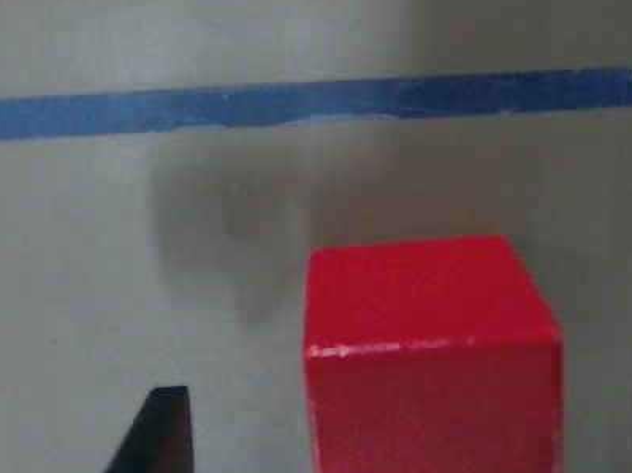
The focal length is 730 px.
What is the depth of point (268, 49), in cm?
17.0
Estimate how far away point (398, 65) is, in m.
0.172
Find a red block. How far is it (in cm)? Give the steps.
Pixel: (434, 355)
Edge pixels: (306, 374), (561, 374)
Span in pixels = 561 - 306 = 255 px
Physical span ≈ 4.8 cm
Distance = focal length * physical span / span in pixels = 730 * 4.8 / 255 = 13.7 cm
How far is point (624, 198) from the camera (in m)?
0.182
